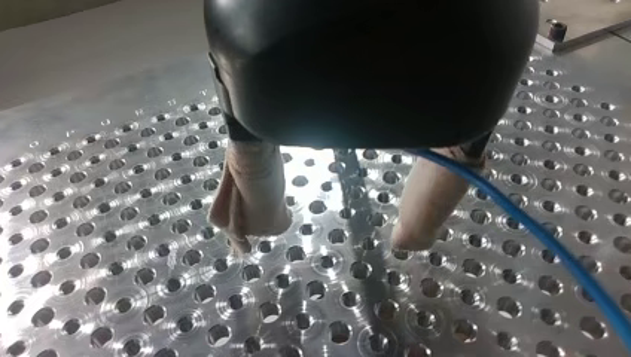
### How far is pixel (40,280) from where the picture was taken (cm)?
19.2 cm

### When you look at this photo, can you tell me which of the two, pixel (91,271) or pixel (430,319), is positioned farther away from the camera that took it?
pixel (91,271)

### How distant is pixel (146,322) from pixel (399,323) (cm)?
9.6 cm

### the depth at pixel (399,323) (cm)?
16.6 cm

